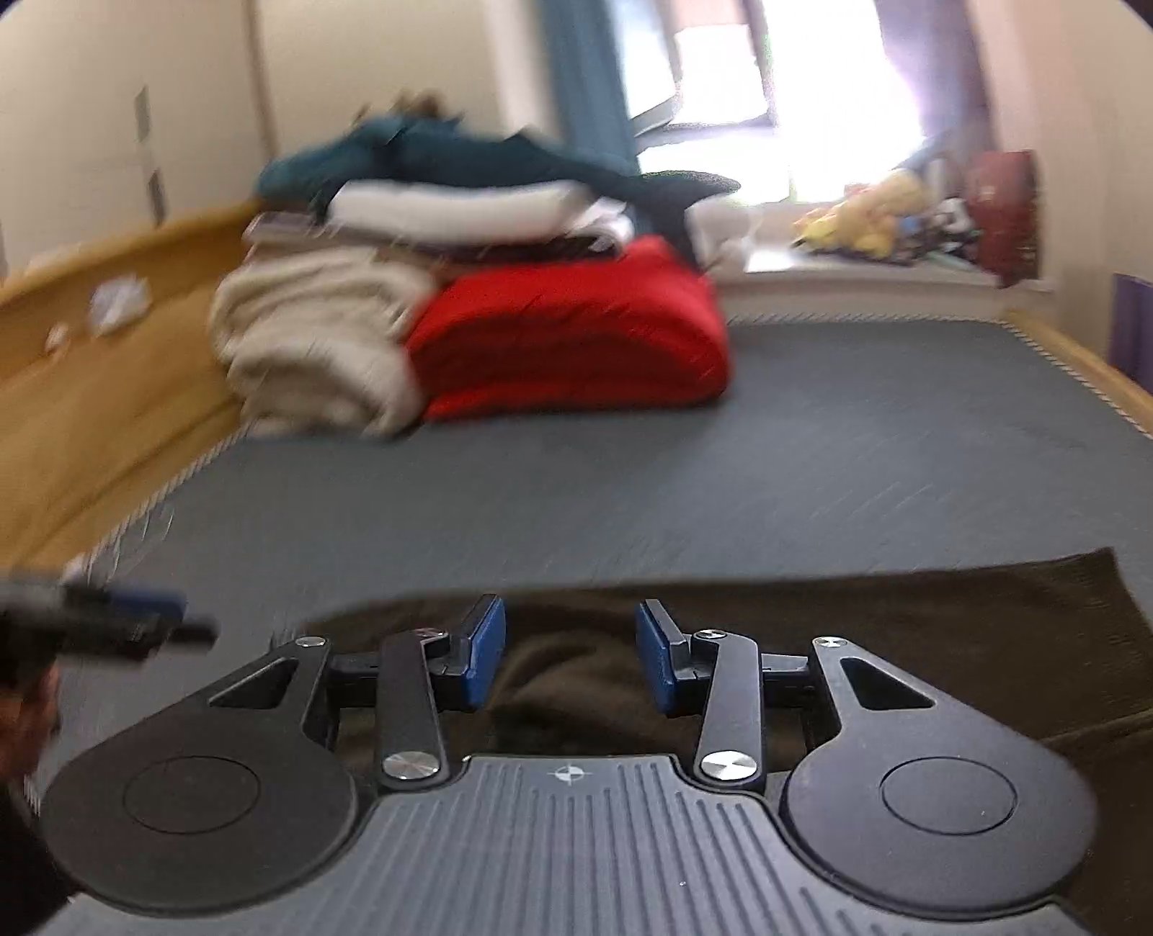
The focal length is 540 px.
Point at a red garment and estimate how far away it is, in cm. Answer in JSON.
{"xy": [630, 330], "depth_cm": 85.4}
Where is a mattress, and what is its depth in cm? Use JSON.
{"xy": [855, 446], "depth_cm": 70.8}
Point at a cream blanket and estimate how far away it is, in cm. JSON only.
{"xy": [306, 333], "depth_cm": 101.0}
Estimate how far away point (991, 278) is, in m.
1.065
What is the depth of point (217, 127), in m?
1.096
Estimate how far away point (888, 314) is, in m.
1.231
